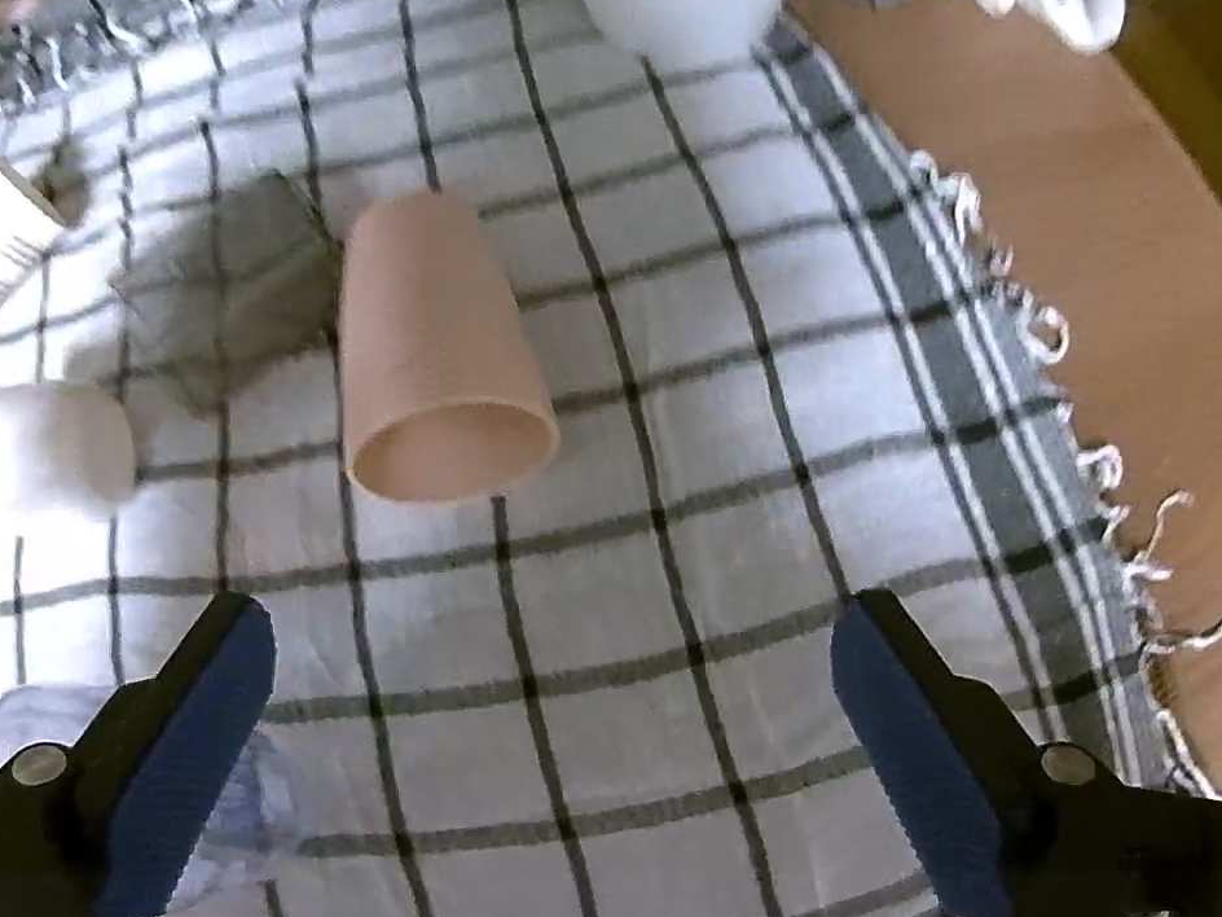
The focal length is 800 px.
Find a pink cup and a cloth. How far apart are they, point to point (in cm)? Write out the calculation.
Pink cup: at (464, 354), depth ≈ 25.6 cm
Cloth: at (593, 804), depth ≈ 24.8 cm
Difference across the image ≈ 16.0 cm
Depth difference = 25.6 − 24.8 = 0.8 cm
Total distance = √(difference across the image² + depth difference²) = √(16.0² + 0.8²) = 16.0 cm
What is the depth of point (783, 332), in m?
0.318
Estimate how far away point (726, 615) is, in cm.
27.2
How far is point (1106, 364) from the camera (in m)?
0.296
